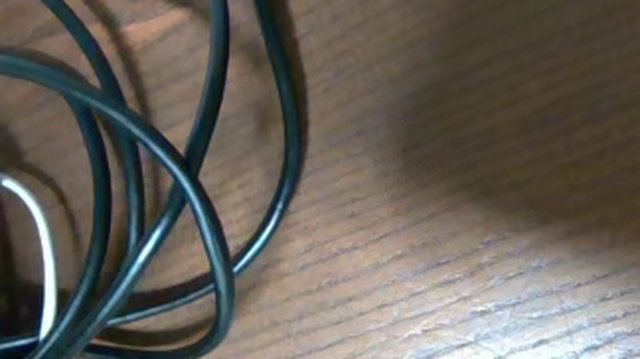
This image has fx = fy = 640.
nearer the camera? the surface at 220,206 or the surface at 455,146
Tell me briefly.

The surface at 455,146, by the look of it.

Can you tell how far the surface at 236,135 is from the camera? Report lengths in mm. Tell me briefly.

It's 181 mm away.

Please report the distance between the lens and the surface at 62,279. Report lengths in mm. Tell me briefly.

Somewhere near 206 mm.

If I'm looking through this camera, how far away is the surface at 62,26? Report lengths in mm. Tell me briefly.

I'd estimate 205 mm.

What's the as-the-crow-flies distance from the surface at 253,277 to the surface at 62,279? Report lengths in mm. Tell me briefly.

Just about 64 mm.

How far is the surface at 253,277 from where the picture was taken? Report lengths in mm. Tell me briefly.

Close to 179 mm.

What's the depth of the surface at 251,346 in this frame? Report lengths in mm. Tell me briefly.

Approximately 180 mm.

